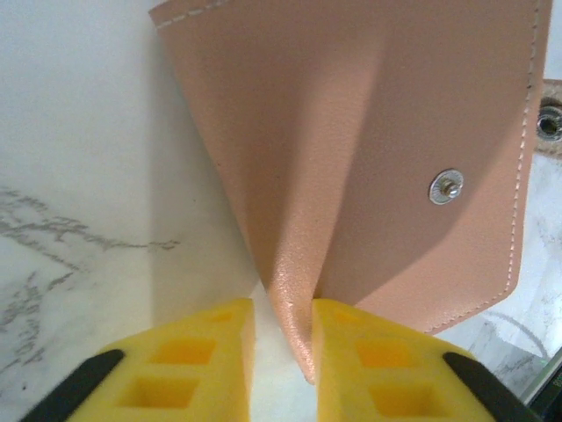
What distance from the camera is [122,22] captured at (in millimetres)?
65

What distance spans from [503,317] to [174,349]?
0.224 metres

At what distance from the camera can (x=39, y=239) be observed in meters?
0.064

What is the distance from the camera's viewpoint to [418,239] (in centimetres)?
8.8

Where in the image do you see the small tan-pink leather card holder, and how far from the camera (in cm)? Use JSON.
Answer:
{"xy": [378, 131], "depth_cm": 7.1}

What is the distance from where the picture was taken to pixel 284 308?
86 mm

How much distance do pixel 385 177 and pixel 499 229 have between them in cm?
4.5

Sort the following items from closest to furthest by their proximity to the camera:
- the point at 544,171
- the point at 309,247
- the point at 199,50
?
1. the point at 199,50
2. the point at 309,247
3. the point at 544,171

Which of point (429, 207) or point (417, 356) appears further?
point (429, 207)

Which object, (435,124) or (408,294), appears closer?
(435,124)

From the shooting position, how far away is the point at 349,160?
0.236ft

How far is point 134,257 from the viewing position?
0.246 ft

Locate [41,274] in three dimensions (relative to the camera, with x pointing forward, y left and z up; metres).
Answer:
(0.065, 0.046, -0.013)

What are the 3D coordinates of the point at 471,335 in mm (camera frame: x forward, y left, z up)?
(192, -108, -71)

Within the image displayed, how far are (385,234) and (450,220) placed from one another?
0.019 metres

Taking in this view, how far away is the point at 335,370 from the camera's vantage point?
63 mm

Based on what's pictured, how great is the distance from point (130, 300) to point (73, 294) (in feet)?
0.038

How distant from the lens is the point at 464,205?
0.087 meters
